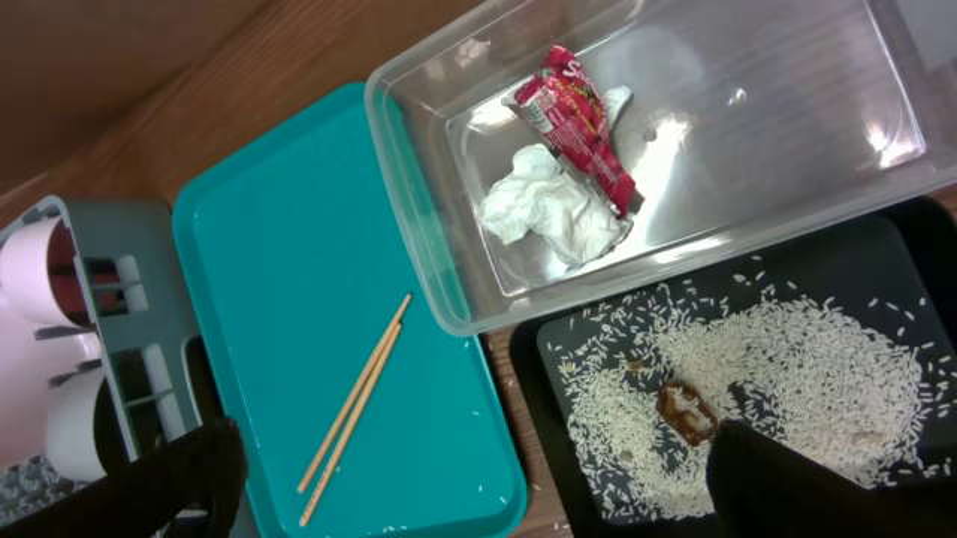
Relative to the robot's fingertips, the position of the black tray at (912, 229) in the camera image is higher.
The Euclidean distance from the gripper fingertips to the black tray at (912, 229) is 0.336 m.
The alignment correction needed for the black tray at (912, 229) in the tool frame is 0.265 m to the right and 0.029 m down.
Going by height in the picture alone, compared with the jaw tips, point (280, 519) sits lower.
